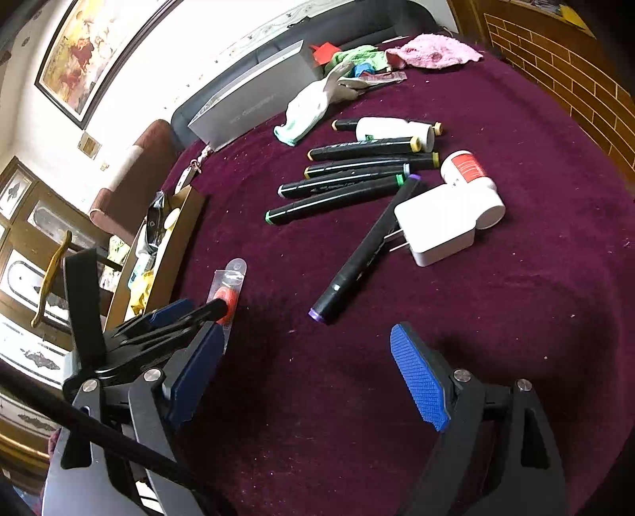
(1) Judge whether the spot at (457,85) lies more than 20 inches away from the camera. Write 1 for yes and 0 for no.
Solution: 0
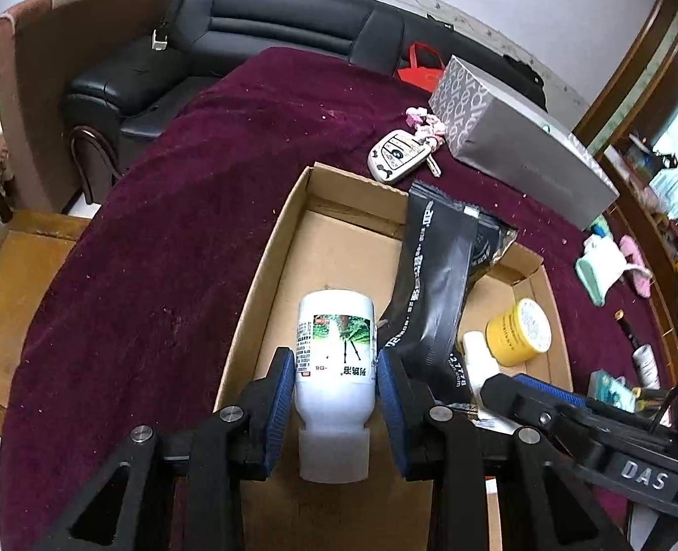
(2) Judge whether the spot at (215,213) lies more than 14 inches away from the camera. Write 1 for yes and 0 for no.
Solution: 0
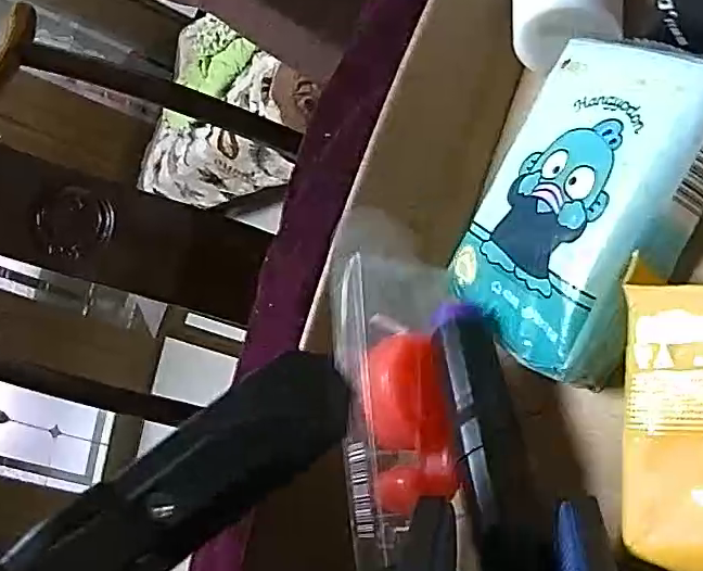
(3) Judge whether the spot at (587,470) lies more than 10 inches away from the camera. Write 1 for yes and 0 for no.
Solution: 0
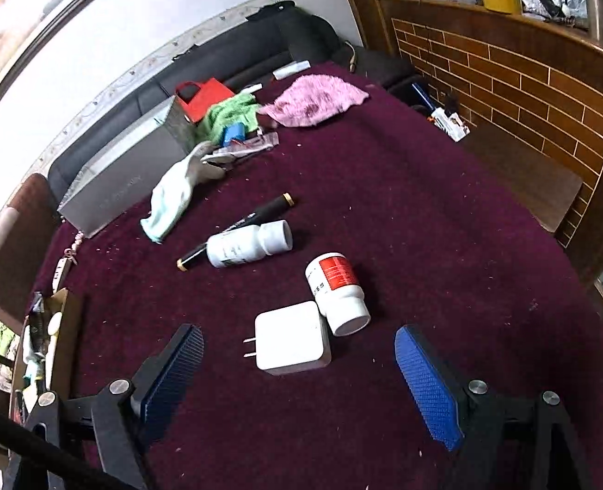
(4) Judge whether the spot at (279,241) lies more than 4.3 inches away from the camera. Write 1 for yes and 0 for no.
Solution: 1
